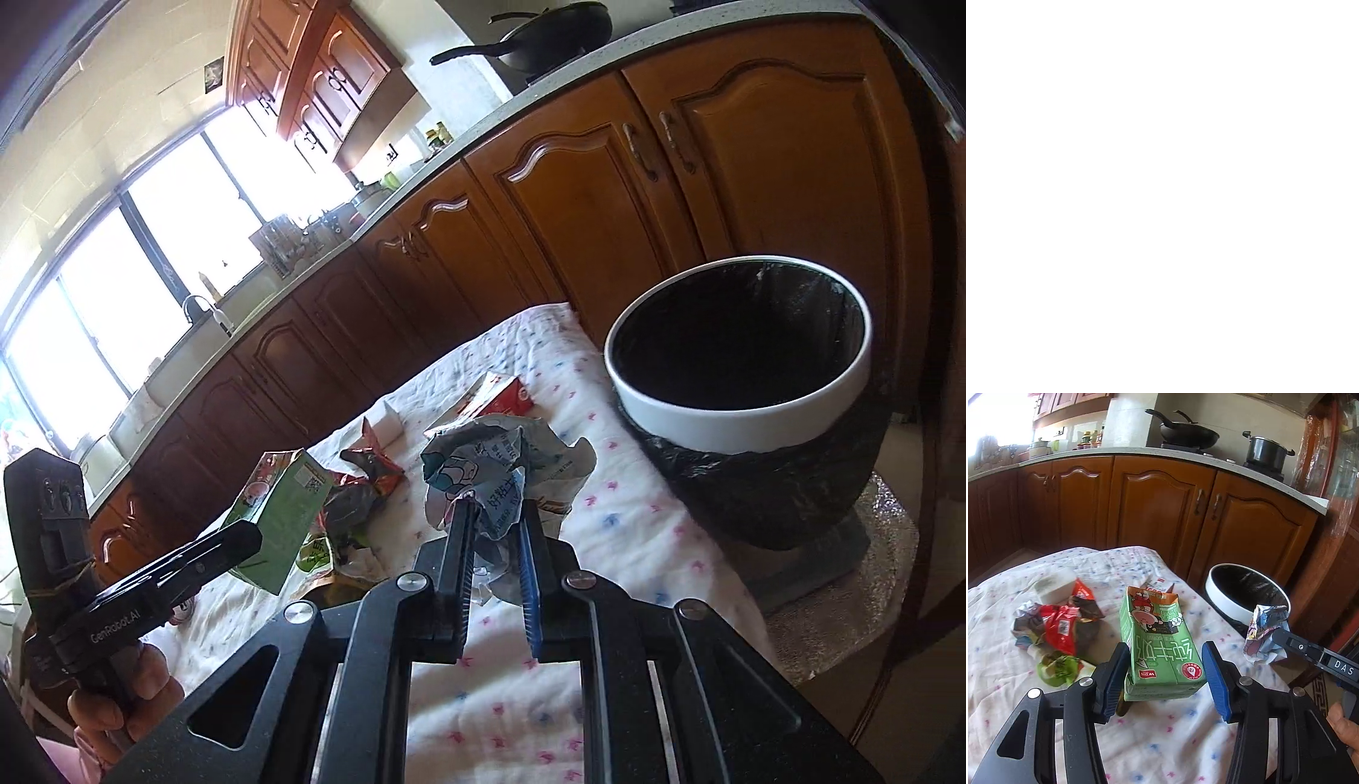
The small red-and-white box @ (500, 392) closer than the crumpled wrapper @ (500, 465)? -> no
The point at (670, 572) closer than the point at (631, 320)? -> yes
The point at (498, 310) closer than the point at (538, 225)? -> no
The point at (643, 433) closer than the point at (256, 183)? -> yes
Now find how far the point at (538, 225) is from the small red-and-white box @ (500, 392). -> 63.7cm
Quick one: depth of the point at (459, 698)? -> 15.2cm
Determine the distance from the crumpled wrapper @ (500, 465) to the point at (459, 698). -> 13.6cm
